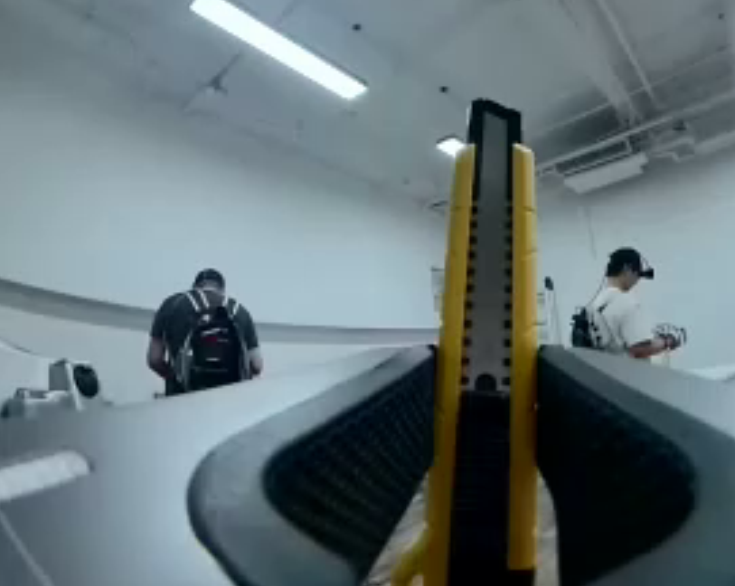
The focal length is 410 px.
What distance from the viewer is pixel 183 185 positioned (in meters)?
2.97

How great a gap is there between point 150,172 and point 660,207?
4.37 metres

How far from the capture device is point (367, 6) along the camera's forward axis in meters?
2.16

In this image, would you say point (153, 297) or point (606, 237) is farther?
point (606, 237)

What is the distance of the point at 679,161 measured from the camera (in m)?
3.06

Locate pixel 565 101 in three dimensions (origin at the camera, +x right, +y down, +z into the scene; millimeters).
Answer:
(1709, -1641, 3032)

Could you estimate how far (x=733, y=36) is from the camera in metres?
2.02

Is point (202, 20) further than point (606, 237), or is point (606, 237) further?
point (606, 237)

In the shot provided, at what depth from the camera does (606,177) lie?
337.5 cm

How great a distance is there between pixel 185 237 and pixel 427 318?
248.9cm

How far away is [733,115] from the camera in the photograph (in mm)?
2425

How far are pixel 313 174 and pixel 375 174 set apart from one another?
28.72 inches

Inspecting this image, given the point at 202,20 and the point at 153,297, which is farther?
the point at 153,297

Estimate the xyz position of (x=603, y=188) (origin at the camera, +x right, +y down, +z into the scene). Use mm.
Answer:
(2438, -994, 3707)

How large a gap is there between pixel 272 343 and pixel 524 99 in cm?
290.4

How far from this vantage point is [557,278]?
13.449 feet

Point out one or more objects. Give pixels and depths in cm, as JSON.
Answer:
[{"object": "slim yellow utility knife", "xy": [475, 286], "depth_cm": 11.9}]

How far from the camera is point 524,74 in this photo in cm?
271.6
